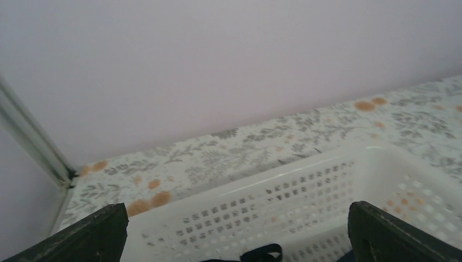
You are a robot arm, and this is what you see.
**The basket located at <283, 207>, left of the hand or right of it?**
right

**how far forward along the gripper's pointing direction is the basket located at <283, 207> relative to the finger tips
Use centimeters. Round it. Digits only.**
14

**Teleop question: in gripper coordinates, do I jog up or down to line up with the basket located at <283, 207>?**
down

